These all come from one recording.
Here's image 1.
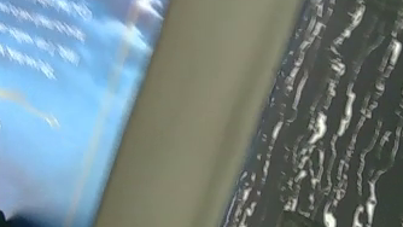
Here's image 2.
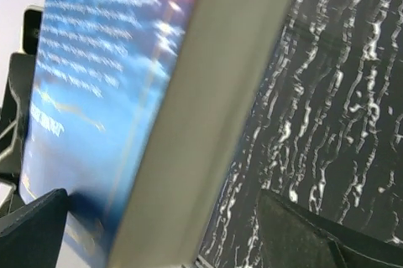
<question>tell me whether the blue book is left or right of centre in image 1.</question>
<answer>Left</answer>
